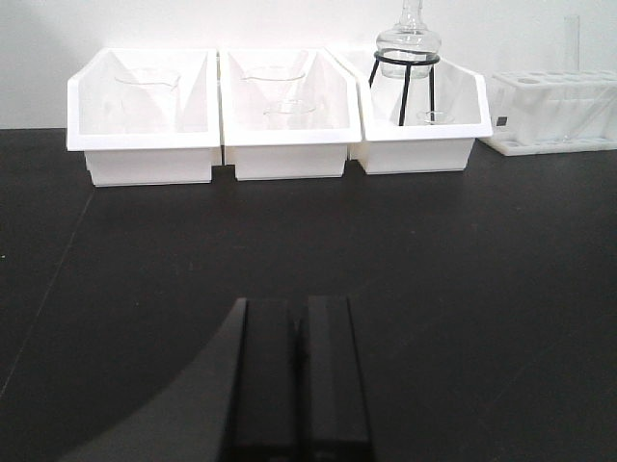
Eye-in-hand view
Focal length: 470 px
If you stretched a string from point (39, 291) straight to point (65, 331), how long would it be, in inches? around 2.3 in
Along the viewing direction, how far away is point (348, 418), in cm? around 7.7 cm
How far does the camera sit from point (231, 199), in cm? around 52.7 cm
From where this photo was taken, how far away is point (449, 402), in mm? around 295 mm
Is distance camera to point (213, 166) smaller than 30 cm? no
